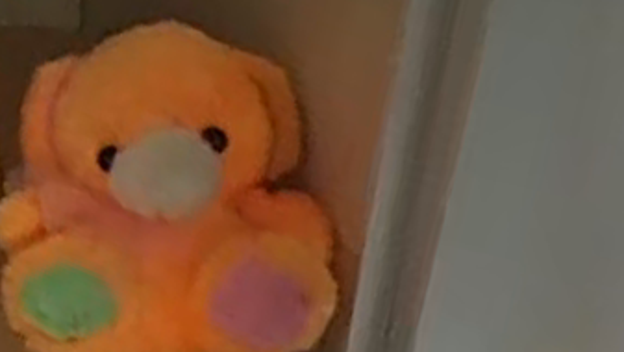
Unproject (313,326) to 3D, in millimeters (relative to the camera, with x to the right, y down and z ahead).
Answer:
(1, 69, 605)

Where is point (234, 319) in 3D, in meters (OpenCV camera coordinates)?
(-0.036, 0.066, 0.601)

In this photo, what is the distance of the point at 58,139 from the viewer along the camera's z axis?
2.067 feet

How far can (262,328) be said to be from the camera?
0.60 meters

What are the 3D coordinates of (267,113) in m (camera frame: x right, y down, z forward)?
(-0.022, -0.030, 0.645)

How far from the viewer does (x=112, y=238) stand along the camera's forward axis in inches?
23.49

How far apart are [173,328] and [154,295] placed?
18mm

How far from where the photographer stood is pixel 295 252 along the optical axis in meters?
0.61

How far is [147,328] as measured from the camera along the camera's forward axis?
59.6cm

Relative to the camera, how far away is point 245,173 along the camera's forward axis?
2.104 feet

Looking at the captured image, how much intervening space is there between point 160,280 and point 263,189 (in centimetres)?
7.9

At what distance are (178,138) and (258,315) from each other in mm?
91

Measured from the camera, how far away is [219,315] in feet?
1.97

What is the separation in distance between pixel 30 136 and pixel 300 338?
0.17m

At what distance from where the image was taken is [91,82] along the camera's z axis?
0.63m

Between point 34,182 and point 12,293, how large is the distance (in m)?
0.08

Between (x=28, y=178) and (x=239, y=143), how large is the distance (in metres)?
0.11

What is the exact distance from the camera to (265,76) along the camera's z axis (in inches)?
25.53
